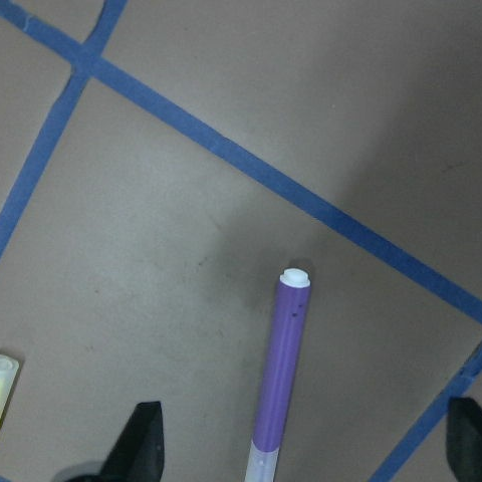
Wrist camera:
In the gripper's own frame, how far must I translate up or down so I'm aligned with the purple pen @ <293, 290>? Up 2.7 centimeters.
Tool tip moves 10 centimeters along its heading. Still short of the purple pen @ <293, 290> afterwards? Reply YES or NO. NO.
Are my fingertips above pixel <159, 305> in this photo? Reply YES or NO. NO.
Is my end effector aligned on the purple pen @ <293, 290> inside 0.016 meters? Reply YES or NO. NO.
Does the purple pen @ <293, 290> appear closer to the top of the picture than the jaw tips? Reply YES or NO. YES.
